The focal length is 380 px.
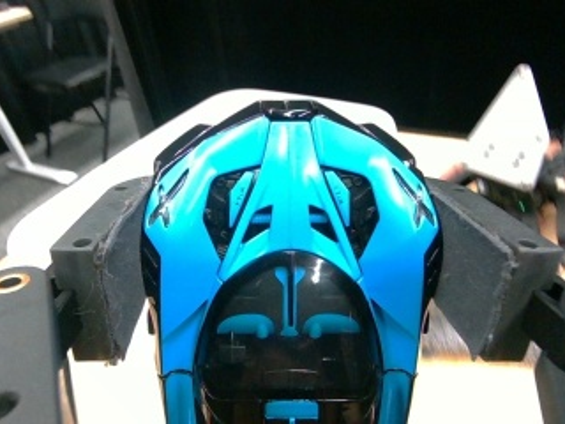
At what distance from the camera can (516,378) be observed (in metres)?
0.295

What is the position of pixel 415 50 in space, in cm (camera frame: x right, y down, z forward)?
(40.7, -49.6, 120.1)

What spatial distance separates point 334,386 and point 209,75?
1.634 metres

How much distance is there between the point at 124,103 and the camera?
243.7cm

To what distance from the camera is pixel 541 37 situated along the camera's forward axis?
105.8cm

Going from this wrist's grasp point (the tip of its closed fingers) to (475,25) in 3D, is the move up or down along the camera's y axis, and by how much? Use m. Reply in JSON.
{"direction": "up", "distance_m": 0.515}

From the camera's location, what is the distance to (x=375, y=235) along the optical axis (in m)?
0.080

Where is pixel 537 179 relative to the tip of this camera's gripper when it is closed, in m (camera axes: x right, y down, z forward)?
(0.203, -0.021, 0.206)

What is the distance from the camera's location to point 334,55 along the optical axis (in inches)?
52.10

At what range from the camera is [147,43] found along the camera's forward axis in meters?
1.481

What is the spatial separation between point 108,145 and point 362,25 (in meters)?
1.467

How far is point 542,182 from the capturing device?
0.314 m

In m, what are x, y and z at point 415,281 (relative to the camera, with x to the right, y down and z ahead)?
(0.027, 0.014, 0.081)

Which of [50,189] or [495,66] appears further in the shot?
[50,189]

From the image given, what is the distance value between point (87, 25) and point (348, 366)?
258.1 centimetres

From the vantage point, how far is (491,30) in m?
1.090

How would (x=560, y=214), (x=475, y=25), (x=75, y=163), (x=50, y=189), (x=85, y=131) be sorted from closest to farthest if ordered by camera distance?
(x=560, y=214), (x=475, y=25), (x=50, y=189), (x=75, y=163), (x=85, y=131)

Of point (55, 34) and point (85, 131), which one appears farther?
point (85, 131)

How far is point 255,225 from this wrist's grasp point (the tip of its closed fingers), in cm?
3.0

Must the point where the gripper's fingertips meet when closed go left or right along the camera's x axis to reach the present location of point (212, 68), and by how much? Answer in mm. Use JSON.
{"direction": "left", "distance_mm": 283}

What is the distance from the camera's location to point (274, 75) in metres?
1.455

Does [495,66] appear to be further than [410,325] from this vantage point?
Yes

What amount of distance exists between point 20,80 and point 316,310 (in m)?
2.434

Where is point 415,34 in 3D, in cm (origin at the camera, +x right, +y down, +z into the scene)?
(39.9, -53.3, 117.4)

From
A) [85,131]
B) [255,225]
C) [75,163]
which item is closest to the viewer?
[255,225]

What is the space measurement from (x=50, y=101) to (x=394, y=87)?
1.860 meters

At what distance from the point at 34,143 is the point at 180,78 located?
1.145 meters
